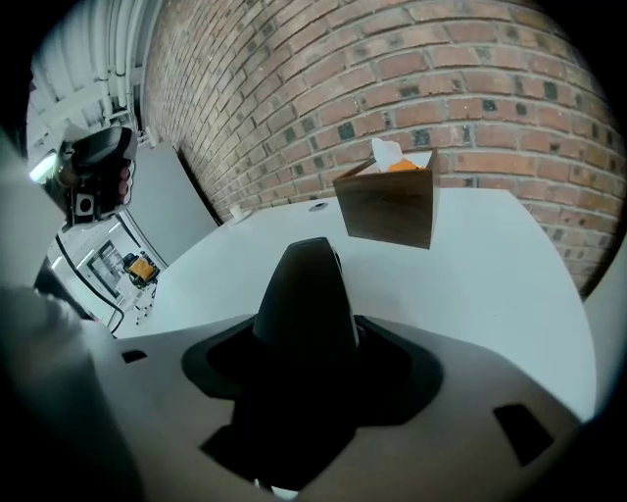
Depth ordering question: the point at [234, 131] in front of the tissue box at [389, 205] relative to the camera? Nope.
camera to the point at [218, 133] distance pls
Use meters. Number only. 0.545
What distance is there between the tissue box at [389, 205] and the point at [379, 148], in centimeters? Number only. 8.7
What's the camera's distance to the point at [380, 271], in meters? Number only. 0.174
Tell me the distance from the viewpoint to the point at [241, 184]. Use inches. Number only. 28.1
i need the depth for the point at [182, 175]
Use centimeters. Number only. 82.3
